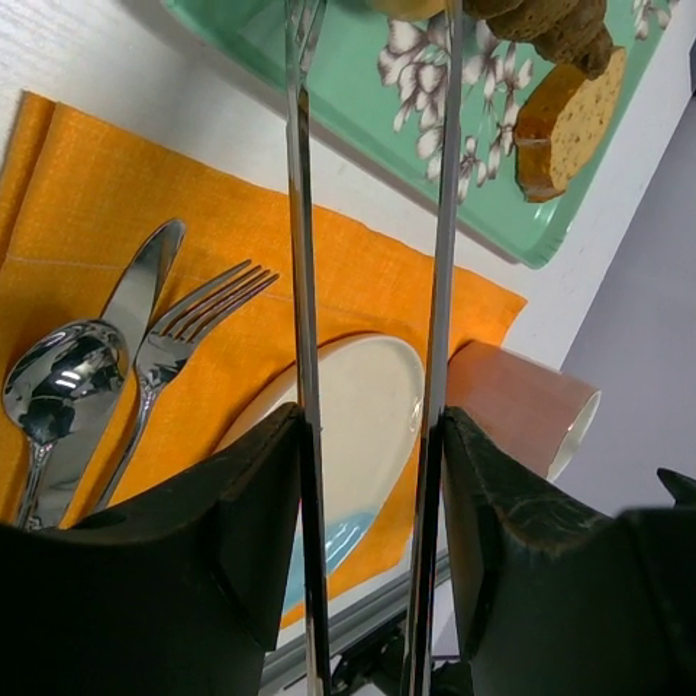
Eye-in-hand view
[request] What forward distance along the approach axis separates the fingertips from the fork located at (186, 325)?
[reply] I'd say 6.8 cm.
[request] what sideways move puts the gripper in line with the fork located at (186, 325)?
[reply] 7.6 cm left, roughly.
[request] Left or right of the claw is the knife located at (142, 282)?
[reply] Left, that's it.
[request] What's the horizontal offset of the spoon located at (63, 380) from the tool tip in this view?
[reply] I'd say 9.9 cm left.
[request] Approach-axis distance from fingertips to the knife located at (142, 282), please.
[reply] I'd say 6.5 cm.
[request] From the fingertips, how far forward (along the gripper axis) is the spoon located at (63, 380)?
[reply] 2.4 cm.
